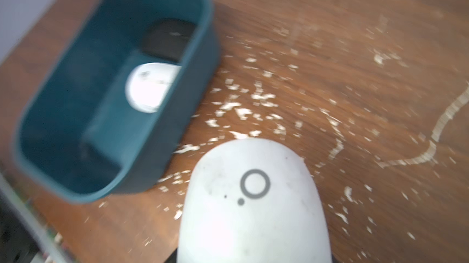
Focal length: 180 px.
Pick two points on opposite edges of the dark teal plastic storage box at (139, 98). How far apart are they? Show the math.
True size ≈ 16.0 cm
Opposite edges: (60, 58), (188, 123)
Size in the image = √((188 - 60)² + (123 - 58)²) = 144 px
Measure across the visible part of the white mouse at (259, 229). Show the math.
True size ≈ 5.4 cm
Opposite edges: (180, 229), (327, 229)
Size in the image = 327 - 180 = 147 px
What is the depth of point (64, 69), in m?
0.211
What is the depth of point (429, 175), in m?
0.171
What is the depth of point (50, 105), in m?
0.213
